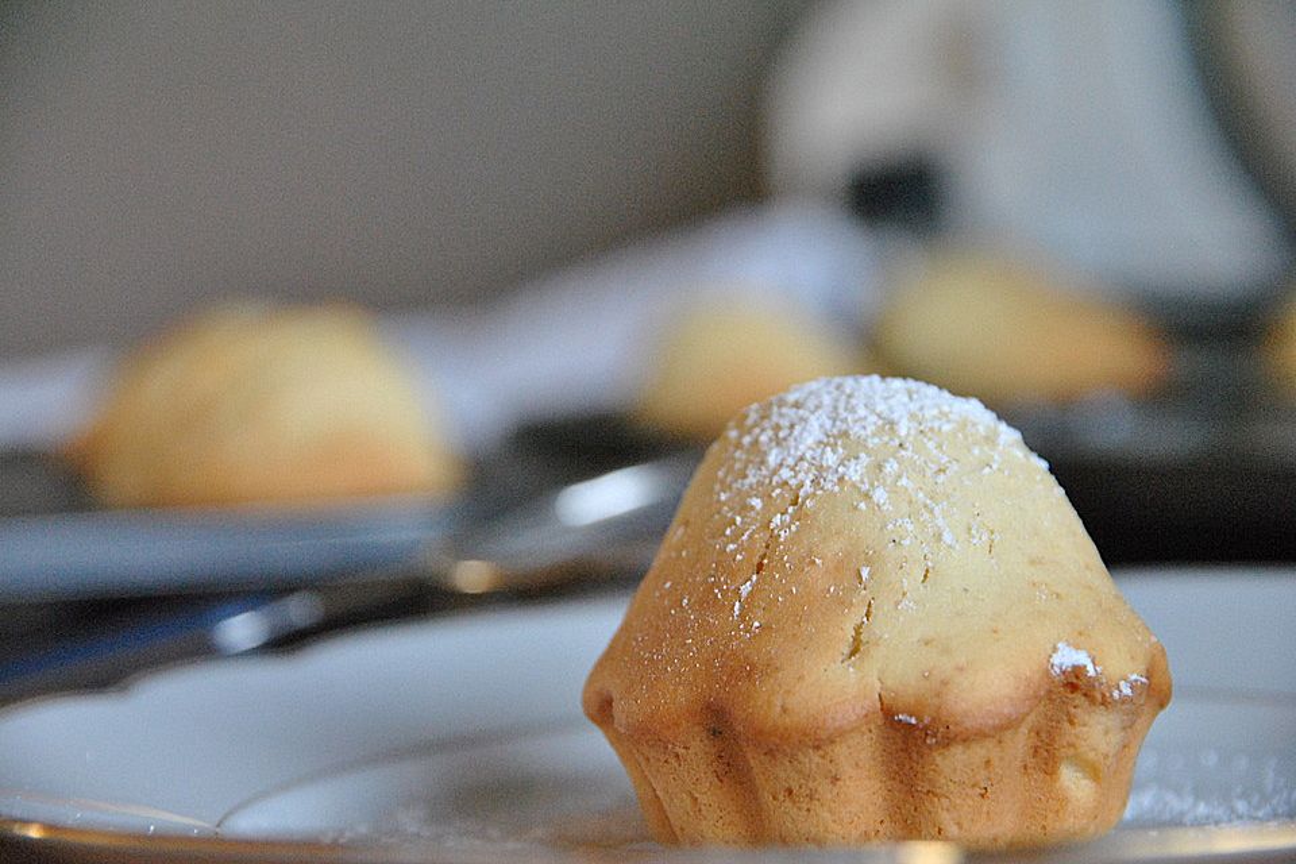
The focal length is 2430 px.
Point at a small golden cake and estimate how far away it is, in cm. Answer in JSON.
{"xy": [875, 636], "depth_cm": 28.1}
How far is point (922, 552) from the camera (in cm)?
28.9
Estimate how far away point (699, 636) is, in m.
0.290
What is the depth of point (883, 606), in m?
0.283
